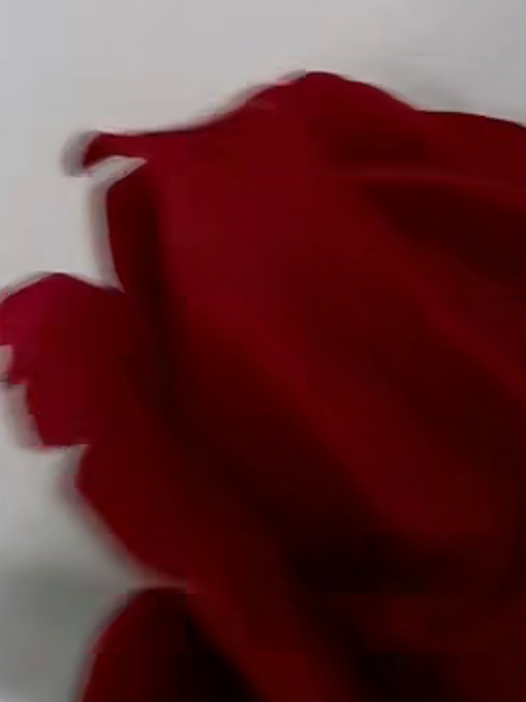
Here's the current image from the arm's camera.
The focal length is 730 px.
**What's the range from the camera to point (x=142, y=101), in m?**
0.105

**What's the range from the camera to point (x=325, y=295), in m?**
0.090

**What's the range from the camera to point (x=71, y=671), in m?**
0.116

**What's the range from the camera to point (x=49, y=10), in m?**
0.105

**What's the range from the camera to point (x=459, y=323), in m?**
0.090

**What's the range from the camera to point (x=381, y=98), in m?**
0.098

